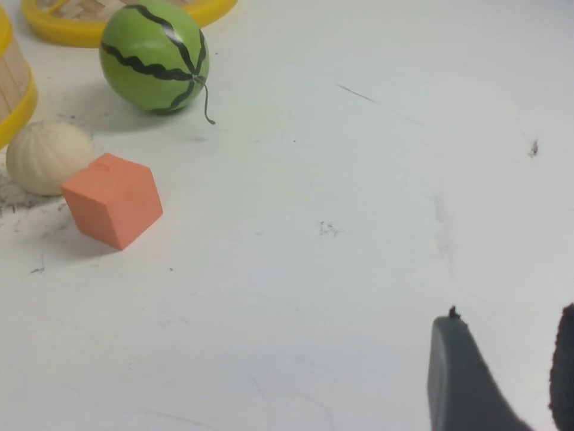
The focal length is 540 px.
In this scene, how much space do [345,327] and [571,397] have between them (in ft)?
0.55

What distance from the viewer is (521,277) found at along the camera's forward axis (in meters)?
0.28

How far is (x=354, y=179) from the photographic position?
13.54 inches

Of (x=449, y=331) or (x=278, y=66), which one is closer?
(x=449, y=331)

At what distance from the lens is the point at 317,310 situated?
10.65 inches

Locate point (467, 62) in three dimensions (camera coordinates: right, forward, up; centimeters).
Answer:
(14.7, 44.3, 12.4)

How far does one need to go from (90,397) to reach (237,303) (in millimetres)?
80

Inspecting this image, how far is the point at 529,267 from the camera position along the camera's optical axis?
28.2cm

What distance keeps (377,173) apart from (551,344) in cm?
14.7

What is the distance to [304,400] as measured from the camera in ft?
0.77

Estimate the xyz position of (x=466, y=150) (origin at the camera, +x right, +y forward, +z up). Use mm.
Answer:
(118, 358, 43)

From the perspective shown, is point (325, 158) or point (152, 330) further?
point (325, 158)

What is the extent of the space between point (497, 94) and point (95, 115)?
0.30m

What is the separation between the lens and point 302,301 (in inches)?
10.85

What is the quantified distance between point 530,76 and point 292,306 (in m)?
0.28

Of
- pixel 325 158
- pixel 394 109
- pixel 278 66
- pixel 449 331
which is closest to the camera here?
pixel 449 331

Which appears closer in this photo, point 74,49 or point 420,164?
point 420,164

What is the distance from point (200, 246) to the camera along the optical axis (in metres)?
0.31

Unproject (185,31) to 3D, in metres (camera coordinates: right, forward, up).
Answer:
(-0.069, 0.375, 0.125)

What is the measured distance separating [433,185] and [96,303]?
0.21 meters

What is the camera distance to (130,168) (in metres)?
0.31

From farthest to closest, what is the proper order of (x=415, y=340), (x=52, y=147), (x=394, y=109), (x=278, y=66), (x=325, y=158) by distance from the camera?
1. (x=278, y=66)
2. (x=394, y=109)
3. (x=325, y=158)
4. (x=52, y=147)
5. (x=415, y=340)

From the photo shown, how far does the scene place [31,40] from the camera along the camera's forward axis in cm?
52.7
